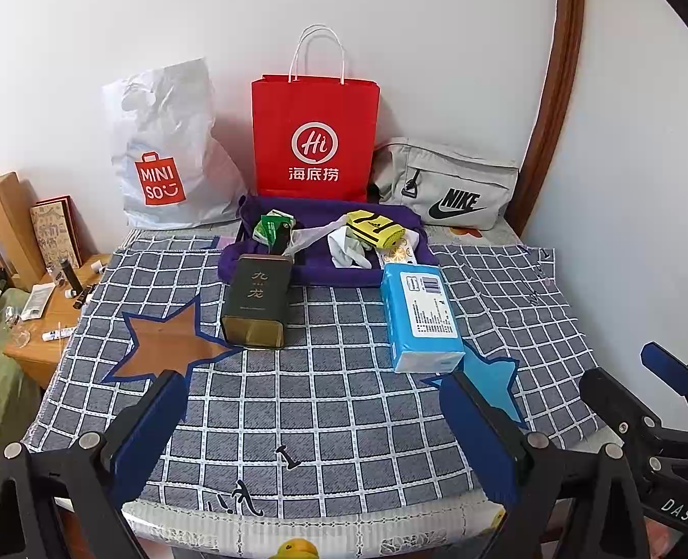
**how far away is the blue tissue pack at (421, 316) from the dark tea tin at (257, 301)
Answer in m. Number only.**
0.210

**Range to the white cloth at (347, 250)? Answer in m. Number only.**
0.482

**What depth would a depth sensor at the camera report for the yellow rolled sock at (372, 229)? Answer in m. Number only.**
0.517

